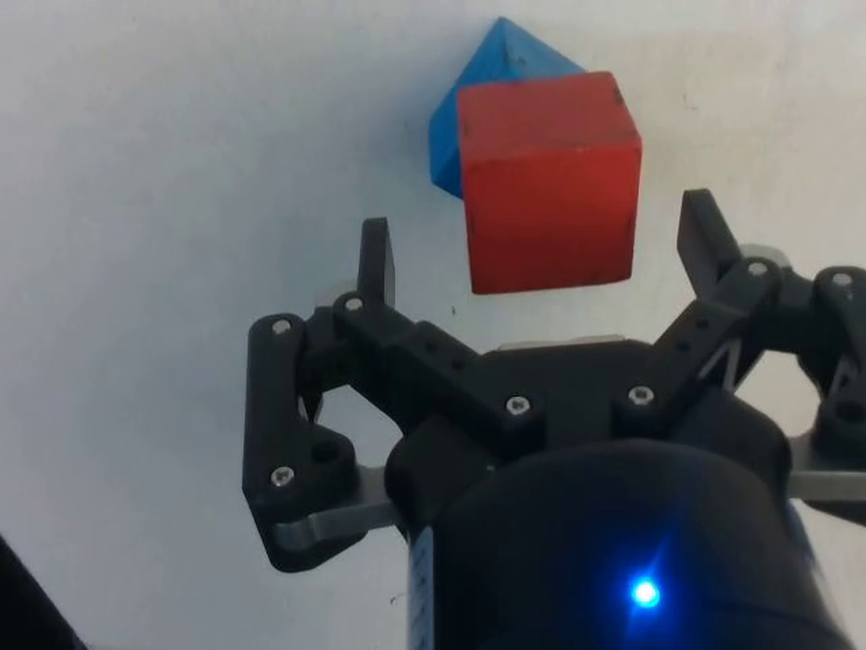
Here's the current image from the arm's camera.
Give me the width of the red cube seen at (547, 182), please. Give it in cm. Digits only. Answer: 4.8
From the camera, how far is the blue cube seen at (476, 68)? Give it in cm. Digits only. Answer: 29.5
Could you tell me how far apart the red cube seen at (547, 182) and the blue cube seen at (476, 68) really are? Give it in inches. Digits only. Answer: 3.5
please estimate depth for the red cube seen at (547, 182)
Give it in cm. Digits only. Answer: 22.4
